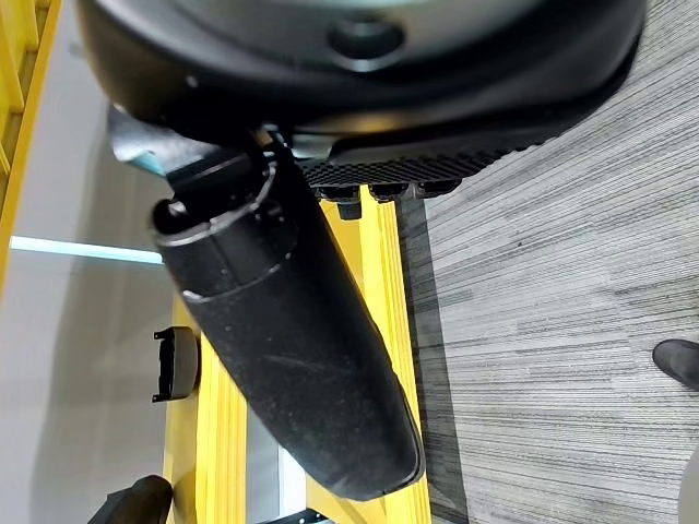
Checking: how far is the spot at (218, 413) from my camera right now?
50 cm

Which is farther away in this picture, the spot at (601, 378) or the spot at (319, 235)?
the spot at (601, 378)

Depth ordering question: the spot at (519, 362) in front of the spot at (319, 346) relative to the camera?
no

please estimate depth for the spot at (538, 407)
69 cm

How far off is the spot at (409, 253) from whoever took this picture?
103 cm

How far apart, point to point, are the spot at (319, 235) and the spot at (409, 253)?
98 cm

